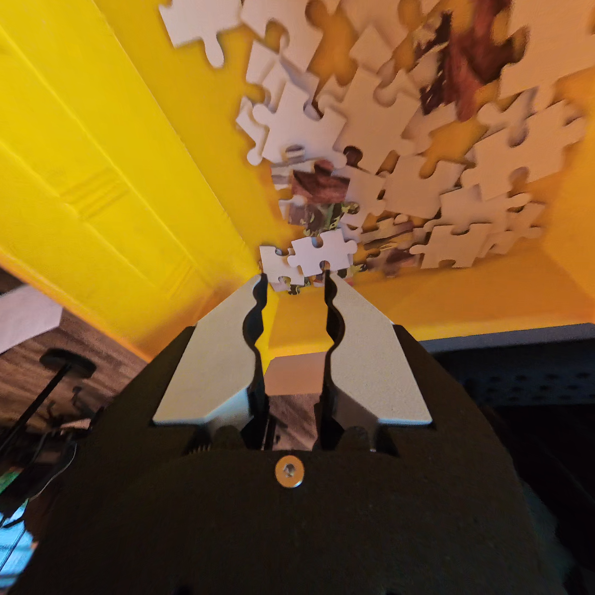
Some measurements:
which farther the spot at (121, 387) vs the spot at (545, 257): the spot at (121, 387)
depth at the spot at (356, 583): 0.04 m
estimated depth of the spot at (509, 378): 0.24 m
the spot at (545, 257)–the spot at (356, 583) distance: 0.19 m
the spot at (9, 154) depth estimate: 0.08 m
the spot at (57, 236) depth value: 0.08 m
